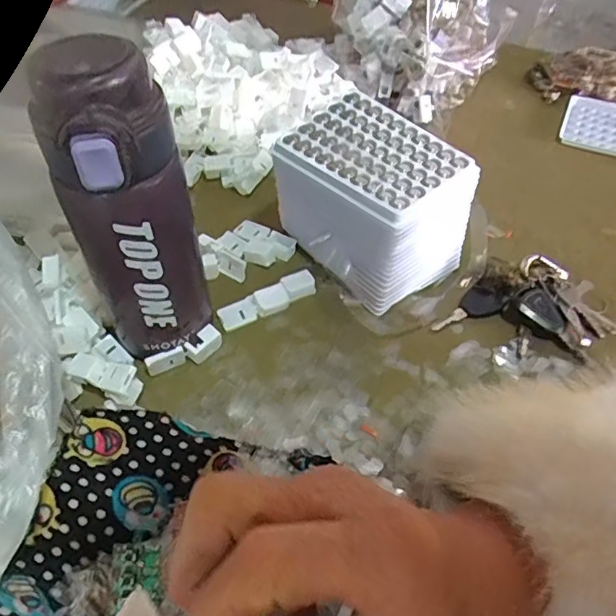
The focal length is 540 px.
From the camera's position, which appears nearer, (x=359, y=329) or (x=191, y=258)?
(x=191, y=258)

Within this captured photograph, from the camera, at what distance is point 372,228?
1.204ft

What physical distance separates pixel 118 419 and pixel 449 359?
0.749 feet

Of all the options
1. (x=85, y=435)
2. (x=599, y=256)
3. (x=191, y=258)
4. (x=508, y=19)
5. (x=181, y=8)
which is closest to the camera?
(x=85, y=435)

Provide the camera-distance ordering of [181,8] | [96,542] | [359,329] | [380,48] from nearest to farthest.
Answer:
[96,542] → [359,329] → [380,48] → [181,8]

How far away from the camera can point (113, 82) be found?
0.262 m

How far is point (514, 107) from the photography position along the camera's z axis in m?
0.629

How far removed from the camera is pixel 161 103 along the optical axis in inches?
11.28

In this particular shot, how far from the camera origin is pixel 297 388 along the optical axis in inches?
14.85

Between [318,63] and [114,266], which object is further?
[318,63]

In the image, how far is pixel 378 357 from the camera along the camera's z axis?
0.393 metres

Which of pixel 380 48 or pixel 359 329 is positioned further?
pixel 380 48

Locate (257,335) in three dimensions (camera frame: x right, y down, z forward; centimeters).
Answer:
(-3.8, 2.1, 41.0)

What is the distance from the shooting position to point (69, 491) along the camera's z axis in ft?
0.978

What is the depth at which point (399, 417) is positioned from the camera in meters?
0.362

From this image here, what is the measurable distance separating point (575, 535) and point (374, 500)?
8.9cm

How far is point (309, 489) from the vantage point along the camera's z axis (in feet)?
0.572

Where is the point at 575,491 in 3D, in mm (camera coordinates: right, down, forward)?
(105, 72, 213)

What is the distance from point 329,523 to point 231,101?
0.484 meters

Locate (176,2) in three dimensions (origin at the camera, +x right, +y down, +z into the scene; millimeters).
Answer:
(-227, -528, 947)

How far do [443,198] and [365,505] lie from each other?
0.883 feet

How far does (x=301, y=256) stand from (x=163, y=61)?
0.907 feet

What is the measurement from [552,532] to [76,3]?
0.906 meters
